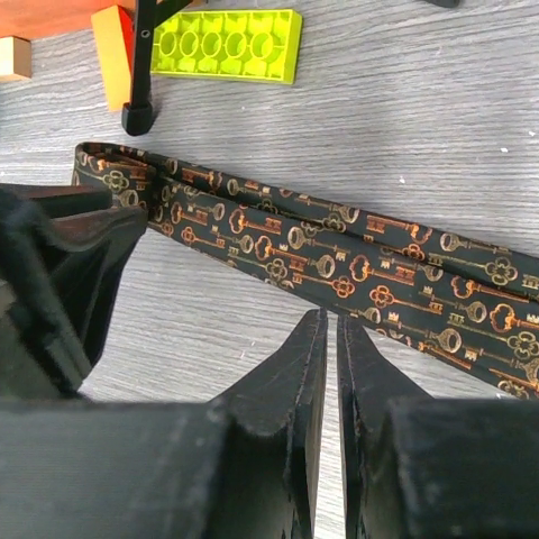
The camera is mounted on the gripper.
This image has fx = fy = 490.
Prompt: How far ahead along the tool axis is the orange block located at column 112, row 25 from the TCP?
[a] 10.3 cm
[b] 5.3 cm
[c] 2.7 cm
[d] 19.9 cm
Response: d

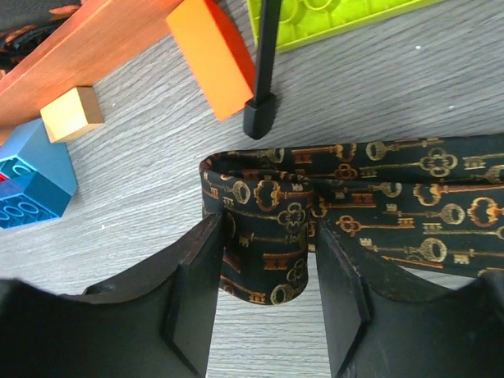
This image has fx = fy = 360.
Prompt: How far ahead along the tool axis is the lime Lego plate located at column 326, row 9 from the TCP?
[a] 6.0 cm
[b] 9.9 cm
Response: a

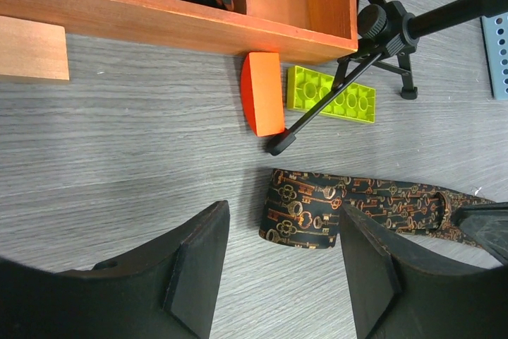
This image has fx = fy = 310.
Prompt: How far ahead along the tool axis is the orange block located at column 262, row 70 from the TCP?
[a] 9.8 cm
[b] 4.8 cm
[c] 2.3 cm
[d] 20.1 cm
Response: a

